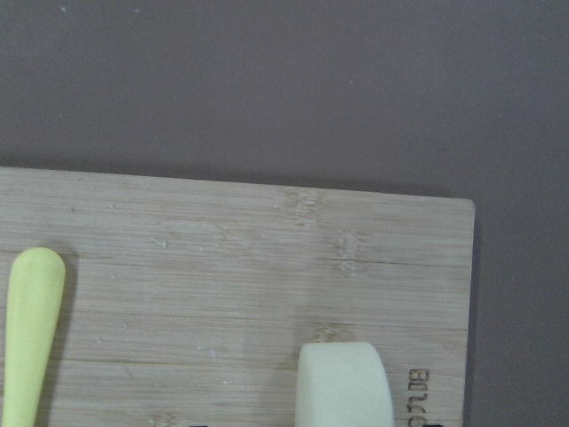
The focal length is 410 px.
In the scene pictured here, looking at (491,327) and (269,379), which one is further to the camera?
(491,327)

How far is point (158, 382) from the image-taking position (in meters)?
0.188

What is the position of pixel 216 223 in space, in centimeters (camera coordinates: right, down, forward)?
(-3.2, 0.4, 19.2)

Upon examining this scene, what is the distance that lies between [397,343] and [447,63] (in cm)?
14.6

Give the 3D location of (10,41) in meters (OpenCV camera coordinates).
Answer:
(-0.134, -0.085, 0.200)

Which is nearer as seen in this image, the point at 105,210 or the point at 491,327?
the point at 105,210

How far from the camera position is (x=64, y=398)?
0.184 metres

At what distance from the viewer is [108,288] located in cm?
18.7

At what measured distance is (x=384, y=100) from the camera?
0.704ft

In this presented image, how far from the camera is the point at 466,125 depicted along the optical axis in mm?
218

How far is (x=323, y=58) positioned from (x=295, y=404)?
169 millimetres

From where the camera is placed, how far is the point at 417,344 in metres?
0.199

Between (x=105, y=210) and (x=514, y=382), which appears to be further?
(x=514, y=382)

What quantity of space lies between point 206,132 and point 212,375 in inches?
4.58

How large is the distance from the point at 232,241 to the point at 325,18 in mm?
124

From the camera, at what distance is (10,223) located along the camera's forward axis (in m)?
0.184

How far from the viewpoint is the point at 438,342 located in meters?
0.200

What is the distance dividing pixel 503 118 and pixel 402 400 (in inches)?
6.06

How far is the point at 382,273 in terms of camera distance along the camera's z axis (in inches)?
7.79

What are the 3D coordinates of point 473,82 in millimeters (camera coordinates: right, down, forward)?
(100, -71, 218)

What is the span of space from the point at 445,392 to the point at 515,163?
0.406ft
